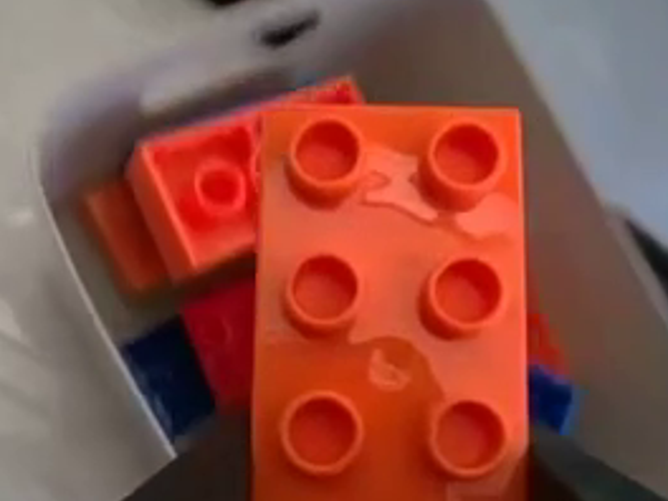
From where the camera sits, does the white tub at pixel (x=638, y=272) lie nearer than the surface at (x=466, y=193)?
no
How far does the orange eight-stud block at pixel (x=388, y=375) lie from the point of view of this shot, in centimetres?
9.8 cm
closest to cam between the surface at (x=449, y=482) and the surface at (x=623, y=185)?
the surface at (x=449, y=482)
